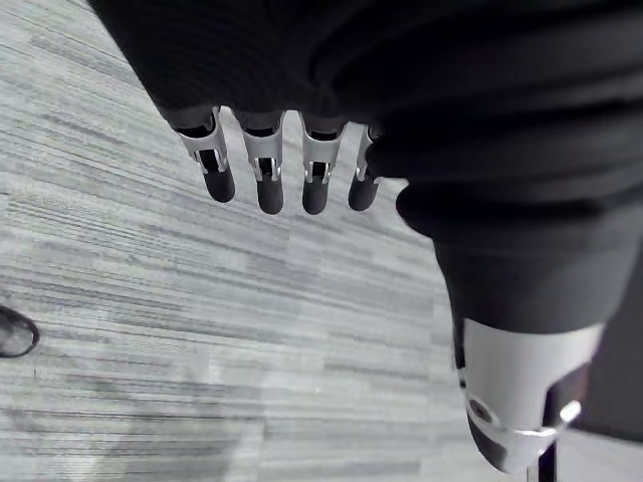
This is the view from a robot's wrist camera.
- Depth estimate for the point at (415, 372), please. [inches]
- Approximately 29.4 inches.
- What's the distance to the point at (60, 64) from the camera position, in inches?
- 19.8 inches, roughly.
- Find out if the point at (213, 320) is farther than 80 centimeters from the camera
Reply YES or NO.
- NO
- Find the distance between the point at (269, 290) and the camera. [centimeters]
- The point at (269, 290) sits about 60.5 centimeters away.
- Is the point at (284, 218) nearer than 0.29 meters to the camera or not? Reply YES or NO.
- NO
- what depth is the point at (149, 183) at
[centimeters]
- Approximately 53.8 centimeters.
